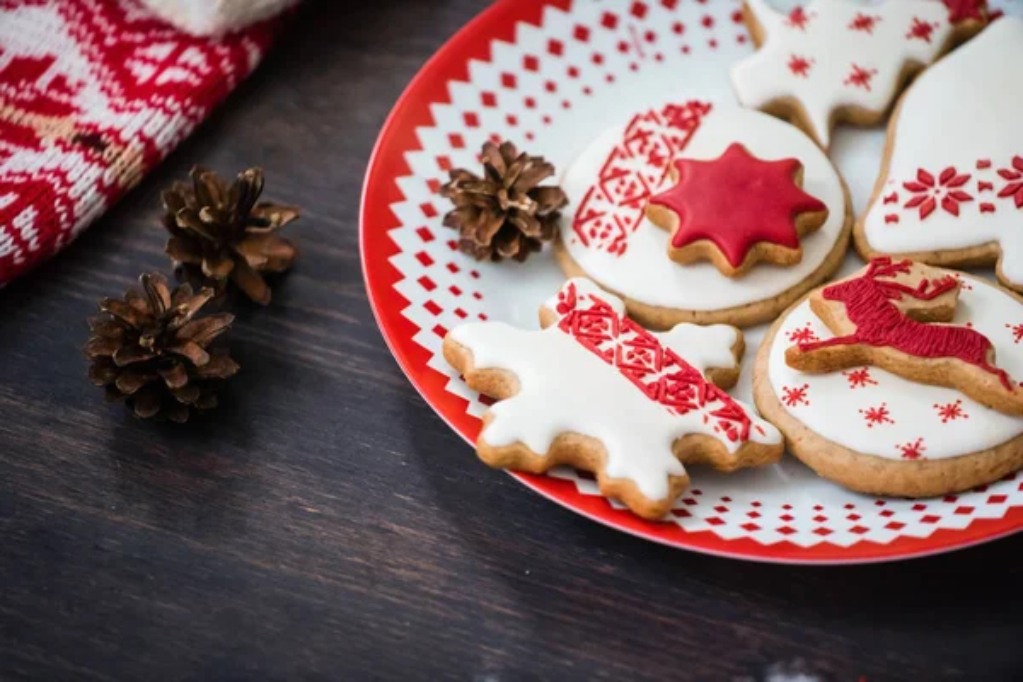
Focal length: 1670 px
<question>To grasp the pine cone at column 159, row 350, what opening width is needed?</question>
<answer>0.033 m</answer>
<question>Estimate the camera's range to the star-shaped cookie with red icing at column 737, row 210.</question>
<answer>It's roughly 0.409 m from the lens.</answer>
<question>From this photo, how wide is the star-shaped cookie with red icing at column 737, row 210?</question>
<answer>The star-shaped cookie with red icing at column 737, row 210: about 0.044 m.</answer>
